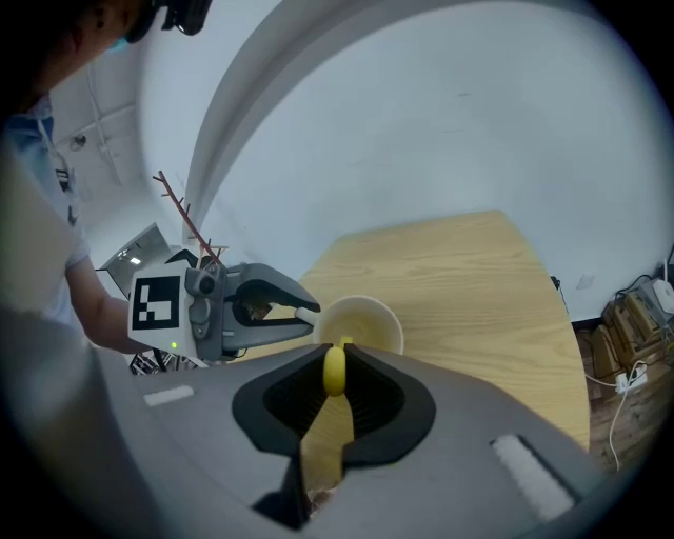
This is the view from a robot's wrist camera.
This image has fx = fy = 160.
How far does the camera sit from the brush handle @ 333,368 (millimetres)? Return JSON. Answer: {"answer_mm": 88}
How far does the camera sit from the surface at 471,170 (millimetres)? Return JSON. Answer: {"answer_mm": 313}
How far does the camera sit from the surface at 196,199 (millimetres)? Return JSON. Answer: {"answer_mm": 1090}
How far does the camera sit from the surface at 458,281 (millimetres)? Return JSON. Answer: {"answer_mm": 229}
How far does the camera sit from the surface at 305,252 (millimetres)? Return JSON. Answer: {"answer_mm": 875}
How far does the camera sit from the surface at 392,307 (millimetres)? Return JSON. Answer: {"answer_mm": 258}
